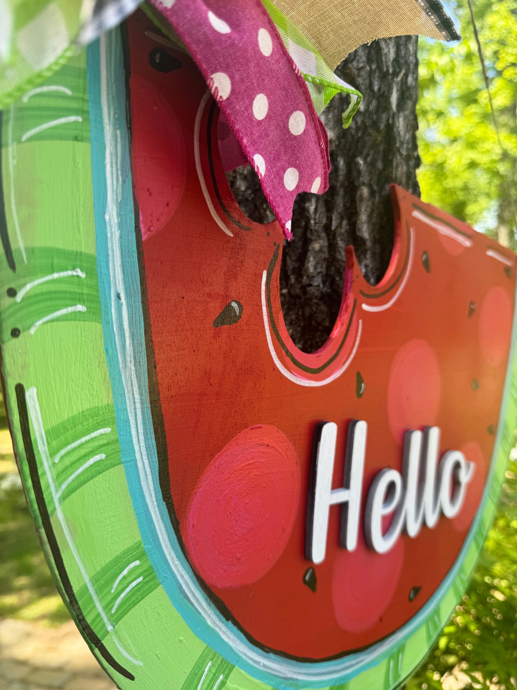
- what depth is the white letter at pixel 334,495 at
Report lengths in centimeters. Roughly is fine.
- Depth: 45cm.
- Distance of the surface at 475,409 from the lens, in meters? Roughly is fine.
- 0.60m from the camera.
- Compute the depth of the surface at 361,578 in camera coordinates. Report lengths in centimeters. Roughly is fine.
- Maybe 49cm.
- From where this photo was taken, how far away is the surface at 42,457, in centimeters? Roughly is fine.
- 33cm.
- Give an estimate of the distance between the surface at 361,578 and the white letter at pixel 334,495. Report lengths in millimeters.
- Estimated: 72mm.
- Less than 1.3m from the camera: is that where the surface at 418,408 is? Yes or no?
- Yes
